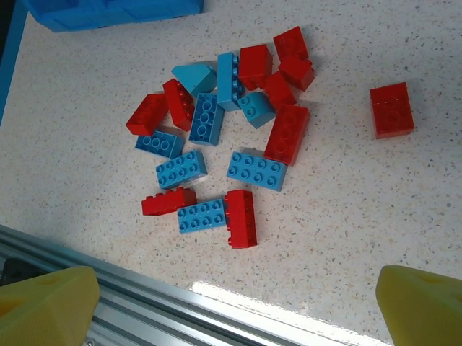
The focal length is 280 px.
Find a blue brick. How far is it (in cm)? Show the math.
Location: (262, 172)
Opposite edges: (230, 163), (283, 178)
Span in pixels = √((283 - 230)² + (178 - 163)²) = 55 px
Real span ≈ 6.5 cm
Distance = focal length × real span / span in pixels = 280 × 6.5 / 55 = 33.1 cm
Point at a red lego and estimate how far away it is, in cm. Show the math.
Location: (392, 113)
Opposite edges: (386, 86), (395, 135)
Span in pixels = √((395 - 386)² + (135 - 86)²) = 50 px
Real span ≈ 5.0 cm
Distance = focal length × real span / span in pixels = 280 × 5.0 / 50 = 28.0 cm
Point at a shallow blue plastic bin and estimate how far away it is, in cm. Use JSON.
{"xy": [60, 14], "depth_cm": 45.0}
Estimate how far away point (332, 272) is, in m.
0.292
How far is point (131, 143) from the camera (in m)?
0.426
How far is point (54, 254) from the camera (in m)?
0.459
